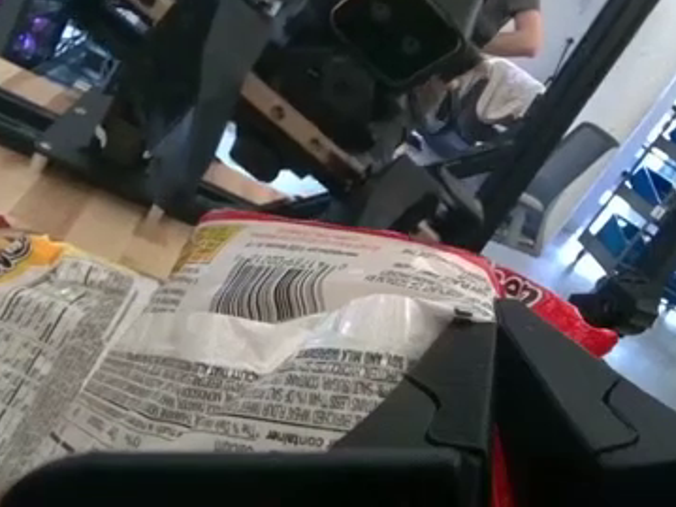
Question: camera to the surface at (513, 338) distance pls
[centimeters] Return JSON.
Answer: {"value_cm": 8.6}

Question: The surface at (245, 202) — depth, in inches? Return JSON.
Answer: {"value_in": 28.4}

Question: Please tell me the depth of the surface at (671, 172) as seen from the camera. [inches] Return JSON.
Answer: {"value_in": 169.7}

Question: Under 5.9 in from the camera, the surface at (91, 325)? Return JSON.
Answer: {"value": false}

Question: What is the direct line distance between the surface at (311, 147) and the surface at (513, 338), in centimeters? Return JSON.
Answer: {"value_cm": 19.1}

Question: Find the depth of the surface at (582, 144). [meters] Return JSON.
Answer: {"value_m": 2.843}

